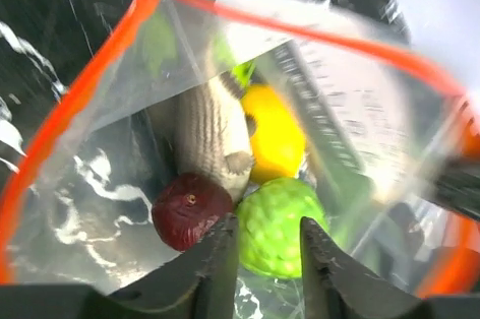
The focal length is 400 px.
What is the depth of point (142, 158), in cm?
30.4
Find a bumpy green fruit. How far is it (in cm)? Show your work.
Pixel: (280, 226)
Opposite edges: (279, 178), (286, 278)
Size in pixels = sqrt((286 - 279)^2 + (278 - 178)^2) = 100 px
Real size ≈ 7.2 cm
Depth = focal length * real size / size in pixels = 400 * 7.2 / 100 = 28.8 cm
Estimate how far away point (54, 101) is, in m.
0.268
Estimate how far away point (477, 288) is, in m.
0.341
